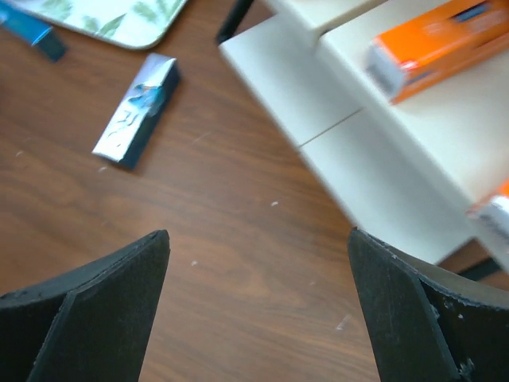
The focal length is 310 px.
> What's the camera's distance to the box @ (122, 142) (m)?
about 0.455 m
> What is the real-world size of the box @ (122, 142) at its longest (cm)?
about 18.8 cm
